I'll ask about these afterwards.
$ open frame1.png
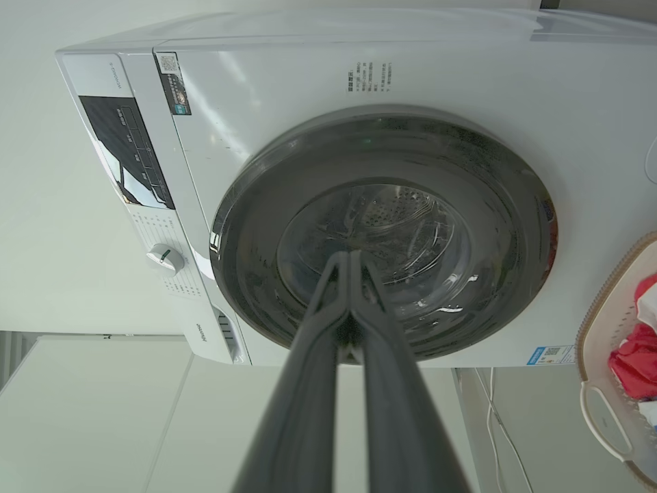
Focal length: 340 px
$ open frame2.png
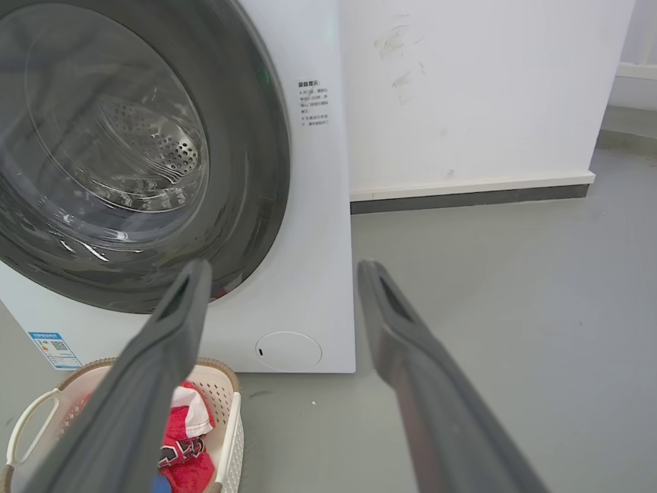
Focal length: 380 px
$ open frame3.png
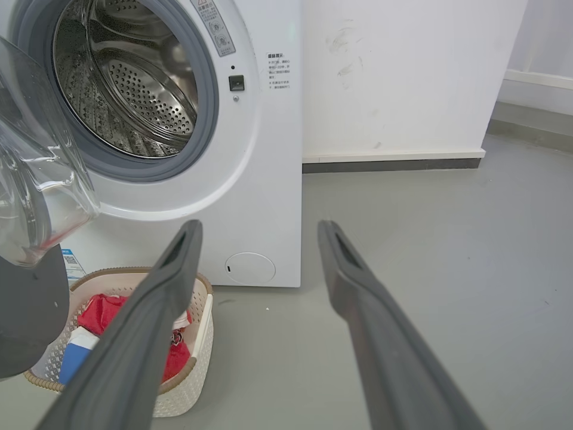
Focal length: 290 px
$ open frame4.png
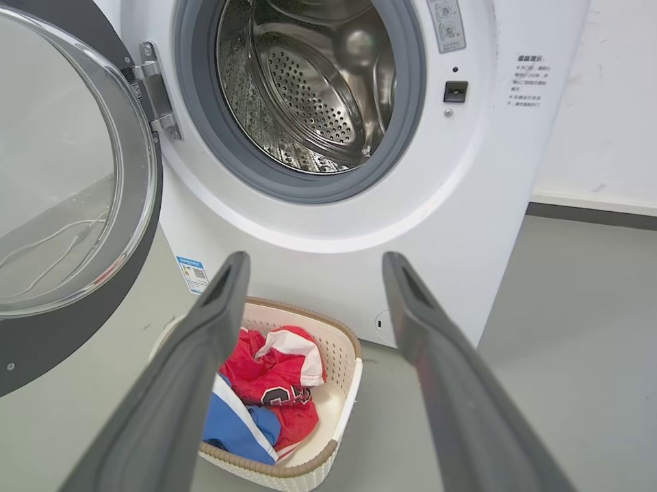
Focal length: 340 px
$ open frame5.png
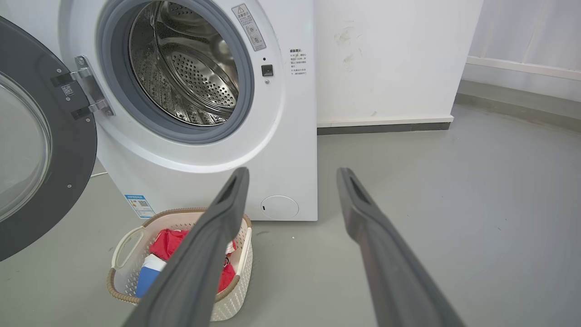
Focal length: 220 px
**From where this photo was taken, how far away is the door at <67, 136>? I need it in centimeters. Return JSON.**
{"result_cm": 46}

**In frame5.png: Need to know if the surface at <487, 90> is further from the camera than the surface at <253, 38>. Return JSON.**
{"result": true}

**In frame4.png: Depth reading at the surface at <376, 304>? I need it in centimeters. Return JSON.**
{"result_cm": 58}

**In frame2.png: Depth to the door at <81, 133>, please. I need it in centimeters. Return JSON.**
{"result_cm": 45}

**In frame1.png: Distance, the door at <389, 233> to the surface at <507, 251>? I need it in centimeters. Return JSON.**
{"result_cm": 17}

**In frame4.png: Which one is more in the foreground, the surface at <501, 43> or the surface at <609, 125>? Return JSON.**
{"result": "surface at <501, 43>"}

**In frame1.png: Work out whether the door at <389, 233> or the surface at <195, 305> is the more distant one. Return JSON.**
{"result": "surface at <195, 305>"}

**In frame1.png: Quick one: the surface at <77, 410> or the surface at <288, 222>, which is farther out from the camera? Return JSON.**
{"result": "surface at <77, 410>"}

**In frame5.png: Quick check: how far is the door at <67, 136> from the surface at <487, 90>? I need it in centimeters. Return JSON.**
{"result_cm": 191}

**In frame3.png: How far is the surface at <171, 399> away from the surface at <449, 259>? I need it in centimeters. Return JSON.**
{"result_cm": 72}

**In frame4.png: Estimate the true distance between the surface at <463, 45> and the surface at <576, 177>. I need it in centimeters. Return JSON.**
{"result_cm": 76}

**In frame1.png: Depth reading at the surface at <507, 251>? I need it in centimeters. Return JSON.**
{"result_cm": 44}

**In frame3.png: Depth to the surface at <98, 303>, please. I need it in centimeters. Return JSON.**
{"result_cm": 55}

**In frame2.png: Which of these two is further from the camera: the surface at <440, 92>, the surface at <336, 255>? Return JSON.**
{"result": "surface at <440, 92>"}

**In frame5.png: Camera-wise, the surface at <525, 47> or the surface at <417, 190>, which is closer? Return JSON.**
{"result": "surface at <417, 190>"}

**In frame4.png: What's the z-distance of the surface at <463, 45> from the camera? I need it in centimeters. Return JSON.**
{"result_cm": 34}

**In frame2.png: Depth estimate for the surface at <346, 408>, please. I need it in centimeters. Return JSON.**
{"result_cm": 65}

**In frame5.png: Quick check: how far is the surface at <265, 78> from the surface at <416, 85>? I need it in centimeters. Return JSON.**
{"result_cm": 84}

